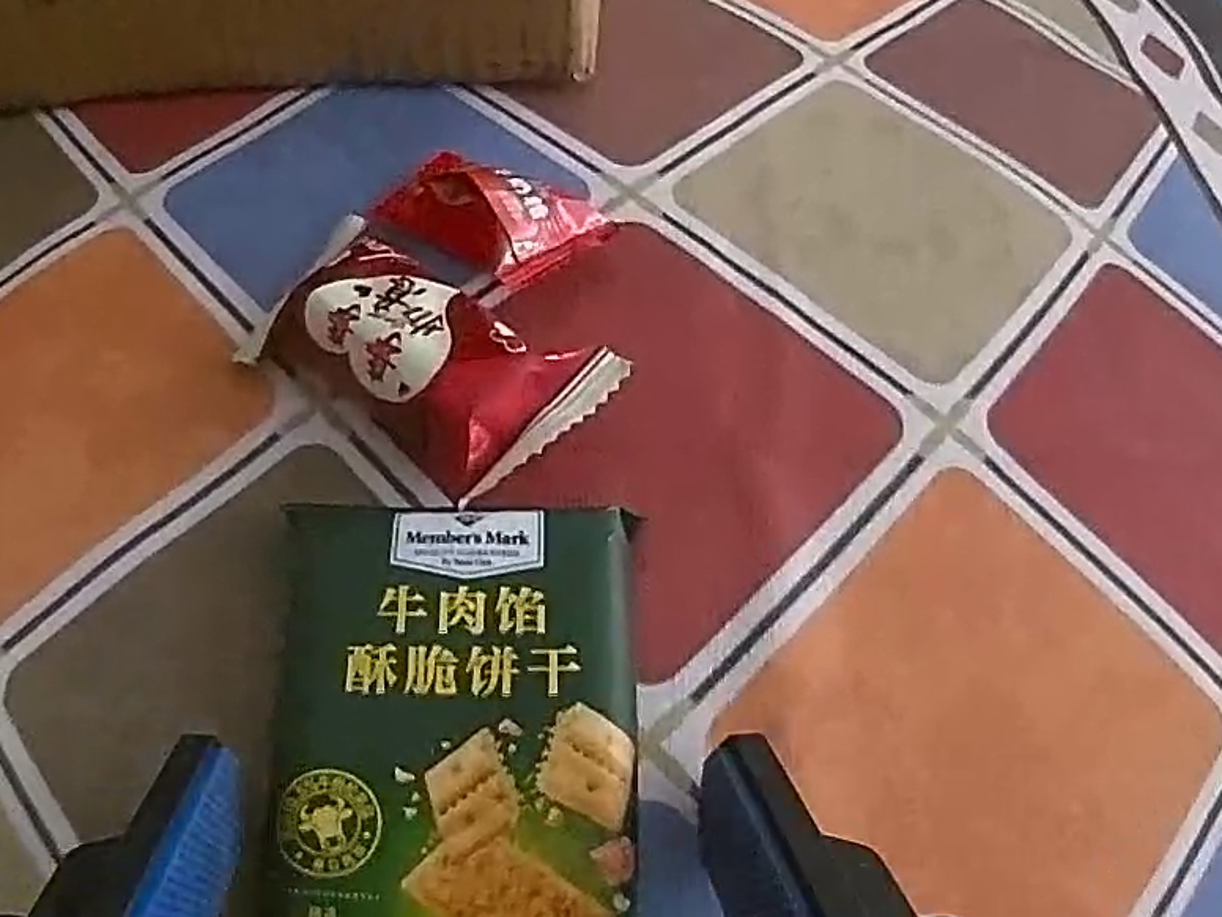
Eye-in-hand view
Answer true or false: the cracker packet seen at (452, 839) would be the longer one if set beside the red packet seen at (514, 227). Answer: true
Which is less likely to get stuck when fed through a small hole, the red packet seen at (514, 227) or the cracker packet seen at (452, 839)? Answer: the red packet
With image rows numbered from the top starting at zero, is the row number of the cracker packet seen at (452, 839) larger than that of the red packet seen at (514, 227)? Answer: yes
